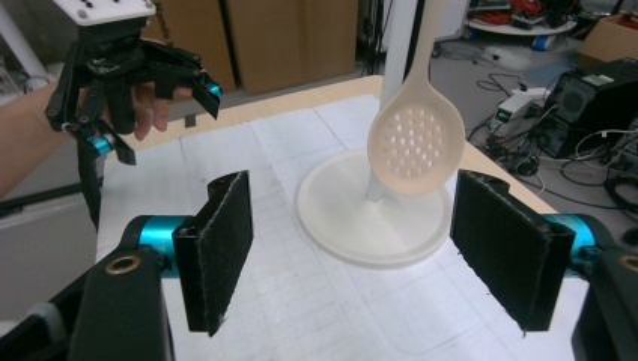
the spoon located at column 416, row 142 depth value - 1.0 feet
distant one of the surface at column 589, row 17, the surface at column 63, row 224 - the surface at column 589, row 17
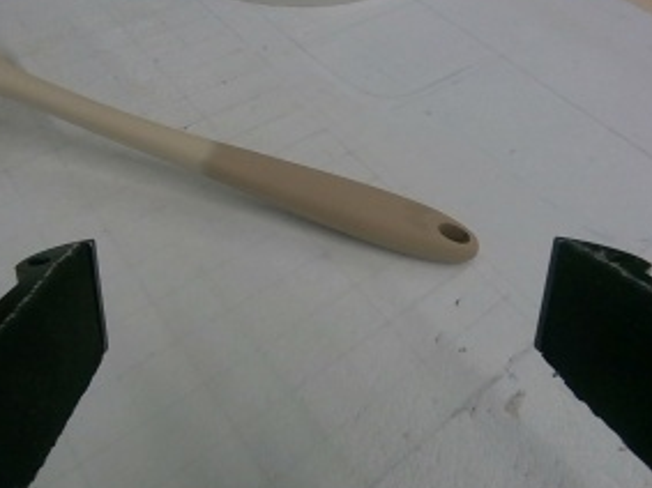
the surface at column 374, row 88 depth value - 0.9 feet
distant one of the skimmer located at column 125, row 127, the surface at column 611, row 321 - the skimmer located at column 125, row 127
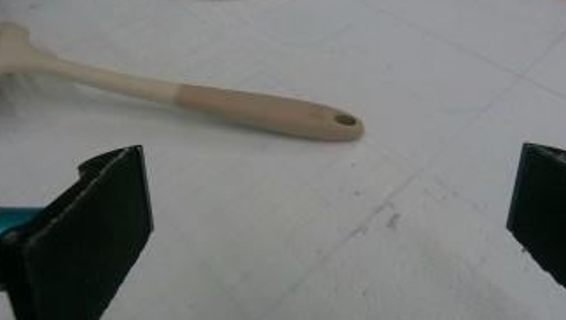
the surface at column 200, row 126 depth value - 0.8 feet
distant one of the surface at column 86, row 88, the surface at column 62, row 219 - the surface at column 86, row 88
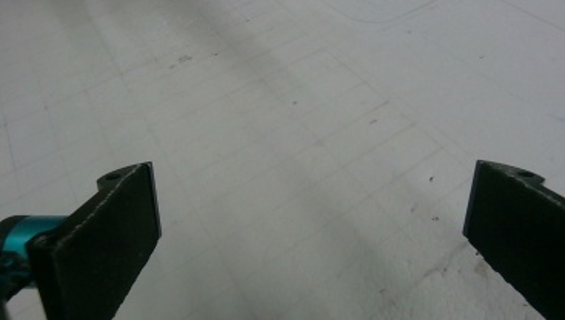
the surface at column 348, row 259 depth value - 0.4 feet
